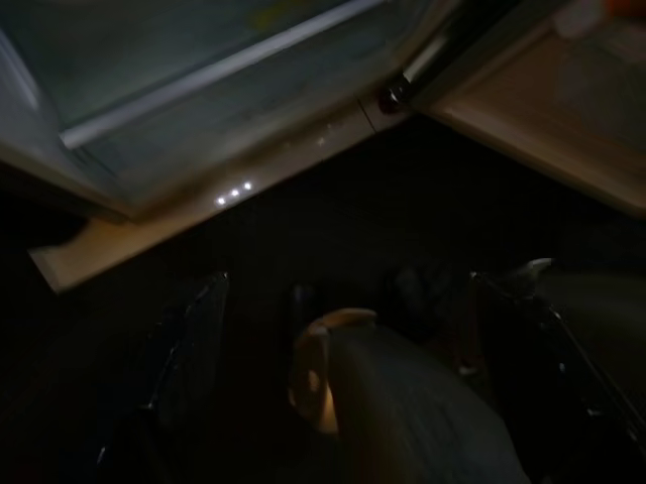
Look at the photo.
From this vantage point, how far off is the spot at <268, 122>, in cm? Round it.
57 cm
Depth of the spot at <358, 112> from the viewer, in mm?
691 mm
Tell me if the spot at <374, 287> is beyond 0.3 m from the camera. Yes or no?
yes
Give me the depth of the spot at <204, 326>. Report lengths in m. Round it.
0.09 m
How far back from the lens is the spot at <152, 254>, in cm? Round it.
63 cm
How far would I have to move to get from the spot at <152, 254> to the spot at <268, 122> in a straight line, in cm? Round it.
27 cm
